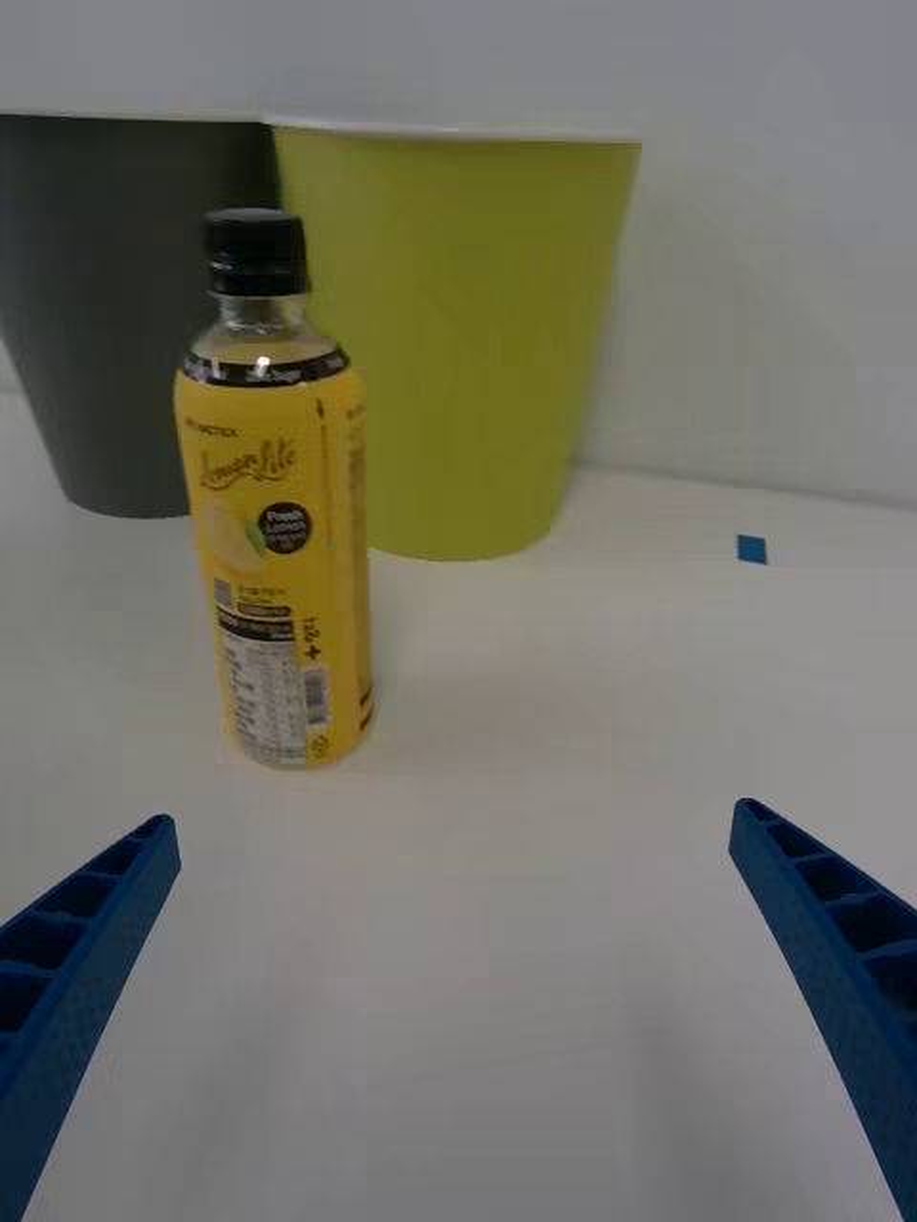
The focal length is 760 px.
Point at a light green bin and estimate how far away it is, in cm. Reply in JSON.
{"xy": [472, 302], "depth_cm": 36.6}
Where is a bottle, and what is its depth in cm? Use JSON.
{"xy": [272, 434], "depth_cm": 23.1}
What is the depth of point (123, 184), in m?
0.370
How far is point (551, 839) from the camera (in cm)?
29.1
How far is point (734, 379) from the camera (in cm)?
53.6
